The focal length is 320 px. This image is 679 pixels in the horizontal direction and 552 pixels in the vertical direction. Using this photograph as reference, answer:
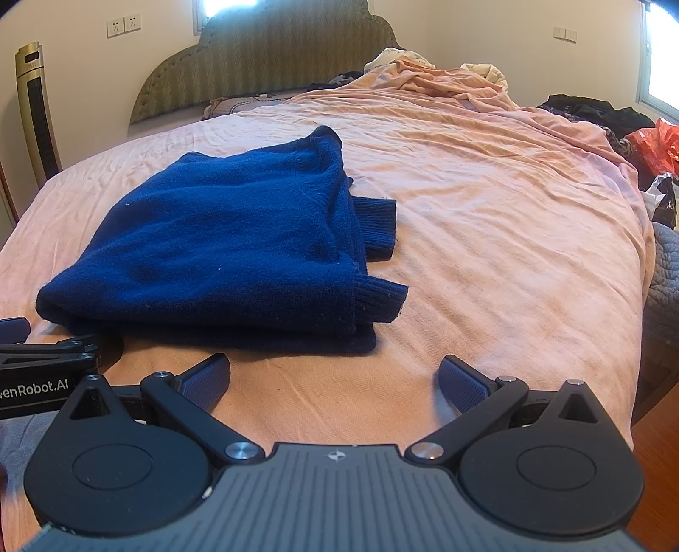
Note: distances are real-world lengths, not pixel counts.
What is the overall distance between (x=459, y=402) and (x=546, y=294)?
126 mm

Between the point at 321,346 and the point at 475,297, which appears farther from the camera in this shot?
the point at 475,297

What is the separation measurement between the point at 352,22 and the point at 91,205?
2020 millimetres

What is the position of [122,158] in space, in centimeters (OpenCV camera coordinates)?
(-41.3, -24.1, 46.4)

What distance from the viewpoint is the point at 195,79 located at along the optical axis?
1.198 metres

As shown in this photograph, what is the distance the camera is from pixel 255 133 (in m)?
0.512

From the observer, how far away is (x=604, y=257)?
215 mm

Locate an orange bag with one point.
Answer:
(657,145)

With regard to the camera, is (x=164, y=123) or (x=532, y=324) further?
(x=164, y=123)

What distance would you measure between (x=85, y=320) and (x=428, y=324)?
0.658 feet

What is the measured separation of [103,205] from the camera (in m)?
0.289

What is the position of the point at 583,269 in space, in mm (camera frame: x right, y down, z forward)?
(200, -12, 201)

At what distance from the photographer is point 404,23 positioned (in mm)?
1754

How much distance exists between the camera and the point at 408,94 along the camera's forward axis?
0.833 metres

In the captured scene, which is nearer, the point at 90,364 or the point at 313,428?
the point at 90,364

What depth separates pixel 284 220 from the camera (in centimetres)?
19.9

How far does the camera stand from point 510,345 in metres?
0.151

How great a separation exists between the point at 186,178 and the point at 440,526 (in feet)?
0.995
